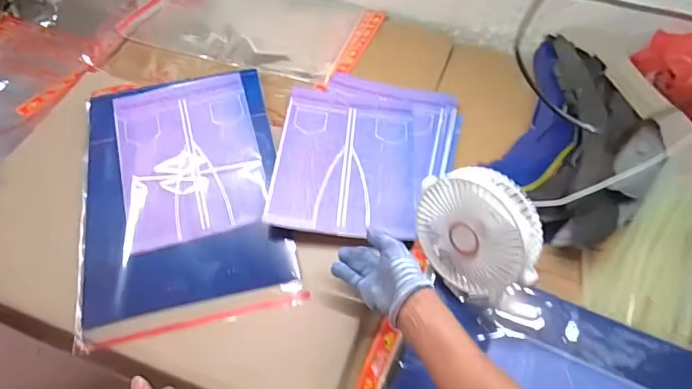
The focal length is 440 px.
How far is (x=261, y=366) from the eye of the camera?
0.547 meters

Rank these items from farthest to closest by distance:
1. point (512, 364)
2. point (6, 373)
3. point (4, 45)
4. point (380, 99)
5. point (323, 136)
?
point (6, 373)
point (4, 45)
point (380, 99)
point (323, 136)
point (512, 364)

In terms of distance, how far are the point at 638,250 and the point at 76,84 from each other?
0.955 metres

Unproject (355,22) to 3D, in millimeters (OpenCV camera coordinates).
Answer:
(21, -376, 969)

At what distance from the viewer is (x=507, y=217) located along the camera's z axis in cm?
46.9

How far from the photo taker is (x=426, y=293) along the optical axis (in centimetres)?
46.2

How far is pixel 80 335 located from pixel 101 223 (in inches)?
6.11

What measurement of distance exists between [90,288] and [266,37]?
58.7cm

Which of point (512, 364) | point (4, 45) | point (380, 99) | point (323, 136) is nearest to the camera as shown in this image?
point (512, 364)

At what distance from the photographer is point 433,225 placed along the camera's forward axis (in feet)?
1.802

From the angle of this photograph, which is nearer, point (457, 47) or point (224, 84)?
point (224, 84)

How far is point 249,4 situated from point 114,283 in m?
0.631

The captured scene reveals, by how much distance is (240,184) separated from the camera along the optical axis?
26.23 inches

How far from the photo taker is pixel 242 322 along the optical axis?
1.891 feet

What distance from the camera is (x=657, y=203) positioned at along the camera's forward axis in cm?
65.1

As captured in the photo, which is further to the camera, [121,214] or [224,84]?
[224,84]

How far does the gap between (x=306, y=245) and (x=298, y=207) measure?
0.056 metres

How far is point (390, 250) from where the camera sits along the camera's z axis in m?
0.498

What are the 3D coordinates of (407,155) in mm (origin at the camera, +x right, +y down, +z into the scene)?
(99, -63, 708)

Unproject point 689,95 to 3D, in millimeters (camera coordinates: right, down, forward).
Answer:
(575, -166, 740)

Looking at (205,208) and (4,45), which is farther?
(4,45)

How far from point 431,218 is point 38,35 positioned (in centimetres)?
89.4

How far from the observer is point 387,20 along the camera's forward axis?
38.55 inches
